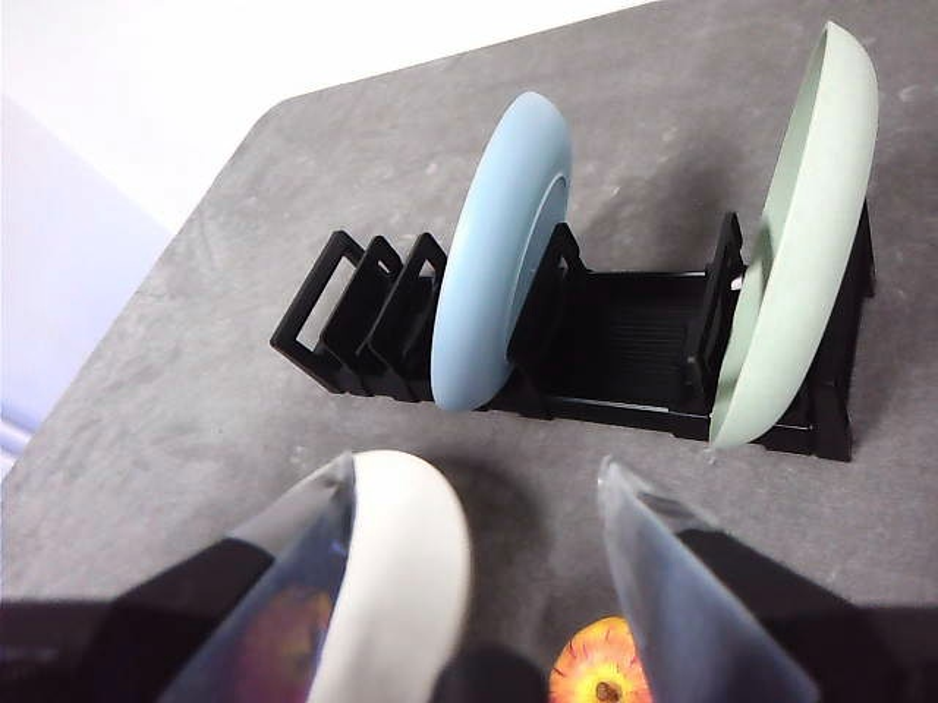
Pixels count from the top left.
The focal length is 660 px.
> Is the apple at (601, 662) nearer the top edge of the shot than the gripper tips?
no
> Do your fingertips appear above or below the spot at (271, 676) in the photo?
above
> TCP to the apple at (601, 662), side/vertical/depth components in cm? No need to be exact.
right 5, then down 16, then forward 10
